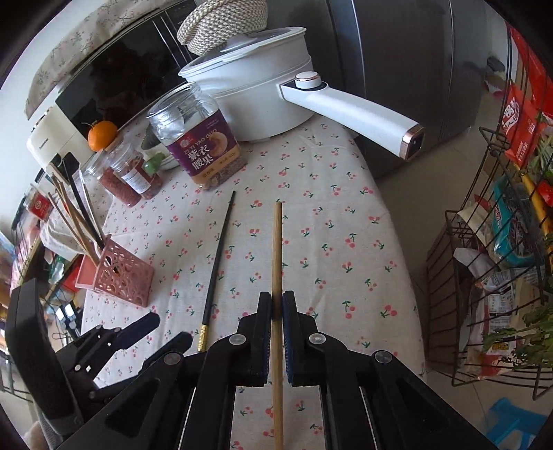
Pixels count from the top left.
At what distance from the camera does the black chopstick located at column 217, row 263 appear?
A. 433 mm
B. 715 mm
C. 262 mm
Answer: C
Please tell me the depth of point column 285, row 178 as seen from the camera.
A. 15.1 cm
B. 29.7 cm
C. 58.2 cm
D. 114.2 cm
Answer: B
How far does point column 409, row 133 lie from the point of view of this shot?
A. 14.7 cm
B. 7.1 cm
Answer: A
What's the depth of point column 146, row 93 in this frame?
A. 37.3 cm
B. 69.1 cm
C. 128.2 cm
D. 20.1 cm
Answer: A
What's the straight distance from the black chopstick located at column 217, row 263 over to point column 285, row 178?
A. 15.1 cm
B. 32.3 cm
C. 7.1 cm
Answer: A
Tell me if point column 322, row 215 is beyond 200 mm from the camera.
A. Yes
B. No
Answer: A
